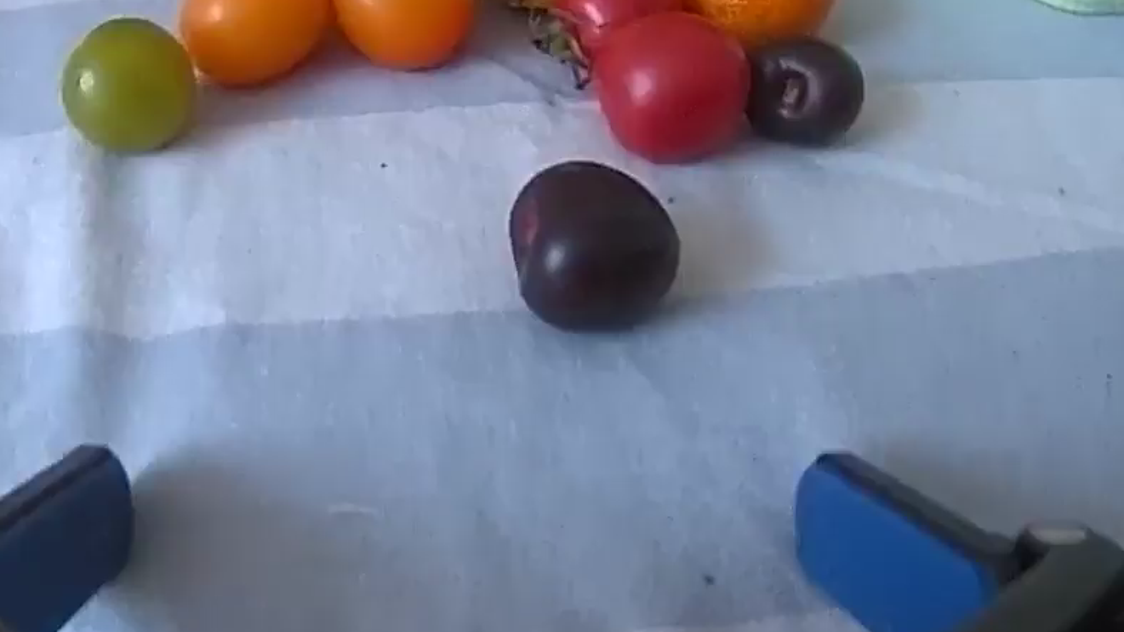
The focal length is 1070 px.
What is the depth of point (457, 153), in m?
0.215
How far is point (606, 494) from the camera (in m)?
0.152
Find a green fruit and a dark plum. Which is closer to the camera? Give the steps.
Green fruit: at (130, 84), depth ≈ 20.4 cm
Dark plum: at (596, 246), depth ≈ 16.5 cm
Comparison: 16.5 < 20.4
Closer to the camera: dark plum
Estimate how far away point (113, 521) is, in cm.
13.3
